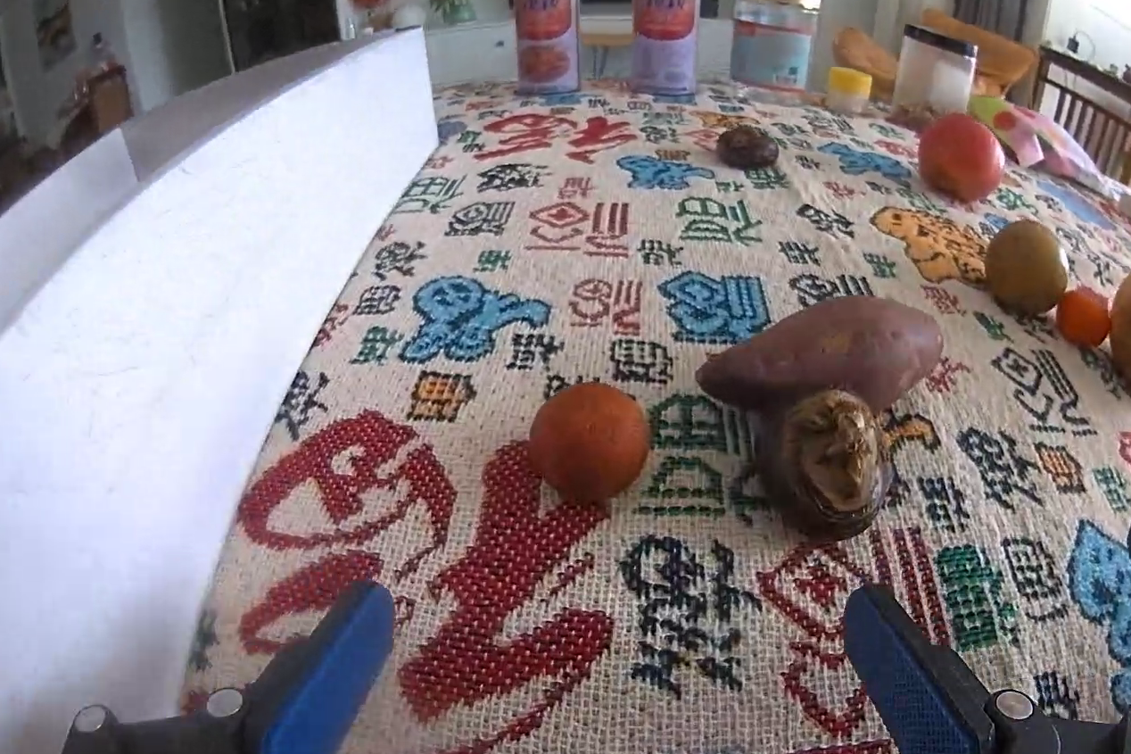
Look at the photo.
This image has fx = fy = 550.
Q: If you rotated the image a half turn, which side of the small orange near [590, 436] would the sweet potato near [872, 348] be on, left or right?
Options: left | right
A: left
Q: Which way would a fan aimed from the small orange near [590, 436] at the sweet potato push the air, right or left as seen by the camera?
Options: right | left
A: right
